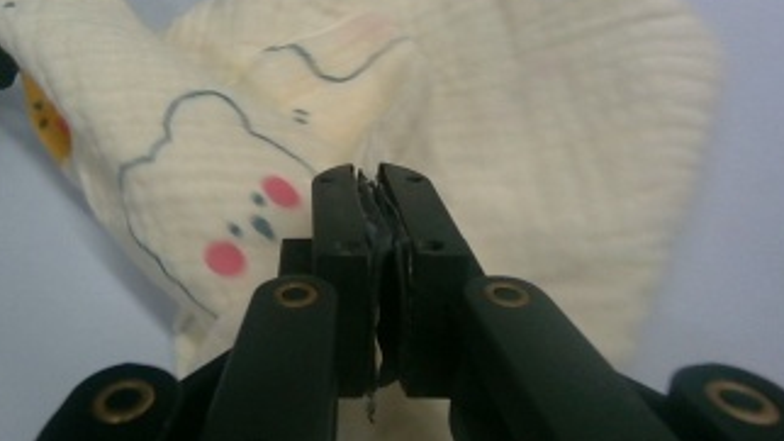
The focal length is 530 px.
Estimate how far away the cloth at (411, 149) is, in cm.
15.9
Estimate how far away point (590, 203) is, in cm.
14.2
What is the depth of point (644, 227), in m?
0.148
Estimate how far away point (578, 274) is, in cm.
13.3
